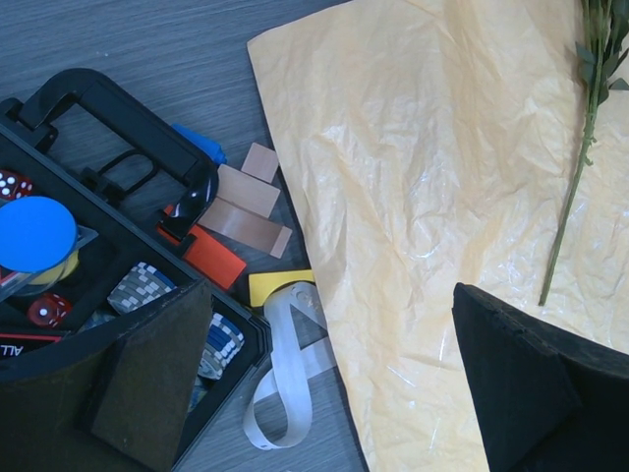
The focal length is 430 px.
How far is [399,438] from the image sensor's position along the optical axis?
339mm

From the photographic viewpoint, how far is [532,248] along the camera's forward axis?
1.238ft

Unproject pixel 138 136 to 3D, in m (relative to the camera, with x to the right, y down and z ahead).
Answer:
(-0.123, -0.070, 0.303)

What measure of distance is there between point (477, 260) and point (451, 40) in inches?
7.36

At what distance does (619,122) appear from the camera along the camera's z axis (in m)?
0.40

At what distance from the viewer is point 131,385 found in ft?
0.31

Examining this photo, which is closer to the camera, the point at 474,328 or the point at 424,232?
the point at 474,328

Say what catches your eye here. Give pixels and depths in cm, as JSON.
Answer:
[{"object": "beige ribbon", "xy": [290, 365], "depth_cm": 33.5}, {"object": "sprig", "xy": [581, 147], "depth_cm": 38.6}]

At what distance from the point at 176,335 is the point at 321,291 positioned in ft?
0.71

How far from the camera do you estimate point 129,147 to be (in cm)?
34.5

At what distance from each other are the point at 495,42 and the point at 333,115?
184 millimetres

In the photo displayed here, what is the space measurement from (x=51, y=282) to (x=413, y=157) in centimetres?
27.9

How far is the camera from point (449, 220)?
0.35 m

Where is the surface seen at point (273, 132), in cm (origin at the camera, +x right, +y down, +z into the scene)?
(-3.2, -8.2, 33.9)

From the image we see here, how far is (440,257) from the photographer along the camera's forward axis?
357 mm

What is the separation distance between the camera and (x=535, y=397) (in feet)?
0.28

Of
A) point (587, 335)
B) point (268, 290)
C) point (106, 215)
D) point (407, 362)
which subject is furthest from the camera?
point (587, 335)

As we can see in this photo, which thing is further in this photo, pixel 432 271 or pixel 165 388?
pixel 432 271
